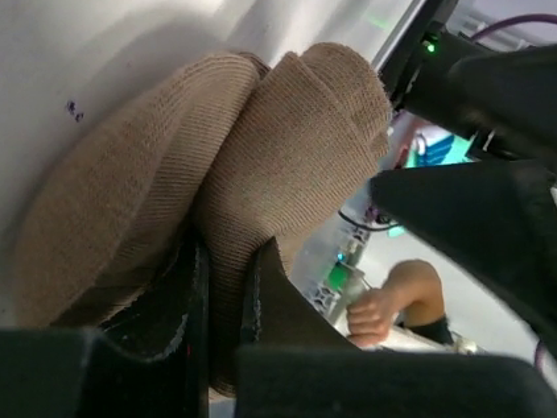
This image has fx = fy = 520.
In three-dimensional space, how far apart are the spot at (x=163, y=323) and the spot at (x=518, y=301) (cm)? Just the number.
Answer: 14.8
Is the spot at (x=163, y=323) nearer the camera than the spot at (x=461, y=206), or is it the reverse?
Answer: spot at (x=163, y=323)
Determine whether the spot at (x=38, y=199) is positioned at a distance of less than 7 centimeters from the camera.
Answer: nope
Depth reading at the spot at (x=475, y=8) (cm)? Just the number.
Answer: 67.6
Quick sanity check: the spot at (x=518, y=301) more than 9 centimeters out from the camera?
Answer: yep
